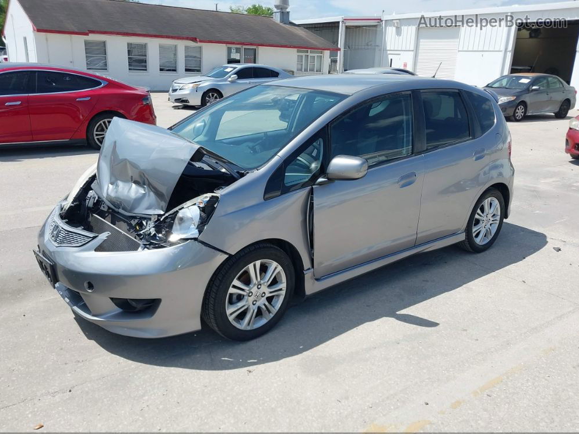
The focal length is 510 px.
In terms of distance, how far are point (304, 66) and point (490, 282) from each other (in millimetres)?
29206

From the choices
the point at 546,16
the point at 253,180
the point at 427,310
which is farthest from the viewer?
the point at 546,16

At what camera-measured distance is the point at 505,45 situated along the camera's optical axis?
2582 centimetres

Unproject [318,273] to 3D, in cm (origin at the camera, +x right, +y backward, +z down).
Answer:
(21, -373, 41)

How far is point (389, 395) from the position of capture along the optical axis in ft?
9.94

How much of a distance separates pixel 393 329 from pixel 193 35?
82.9ft

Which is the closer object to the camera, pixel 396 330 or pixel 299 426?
pixel 299 426

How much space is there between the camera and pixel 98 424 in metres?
2.71

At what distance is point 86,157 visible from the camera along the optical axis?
30.3 feet

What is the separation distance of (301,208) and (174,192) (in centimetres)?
88

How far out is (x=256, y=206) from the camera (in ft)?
10.9

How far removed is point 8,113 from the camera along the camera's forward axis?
864cm

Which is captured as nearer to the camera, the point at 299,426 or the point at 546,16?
the point at 299,426

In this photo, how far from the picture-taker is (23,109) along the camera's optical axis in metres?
8.73

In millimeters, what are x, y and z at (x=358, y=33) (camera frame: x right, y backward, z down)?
(4923, -35870, -13012)

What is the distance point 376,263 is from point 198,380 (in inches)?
68.7

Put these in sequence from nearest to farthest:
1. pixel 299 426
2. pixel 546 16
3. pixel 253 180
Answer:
pixel 299 426, pixel 253 180, pixel 546 16

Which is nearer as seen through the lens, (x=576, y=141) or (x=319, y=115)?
(x=319, y=115)

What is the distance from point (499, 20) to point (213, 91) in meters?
17.2

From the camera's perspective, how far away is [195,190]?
3.50 meters

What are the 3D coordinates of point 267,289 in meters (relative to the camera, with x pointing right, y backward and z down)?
(-0.15, -3.50, 0.50)

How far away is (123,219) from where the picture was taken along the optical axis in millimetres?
3507

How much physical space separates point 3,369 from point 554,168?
9892 millimetres
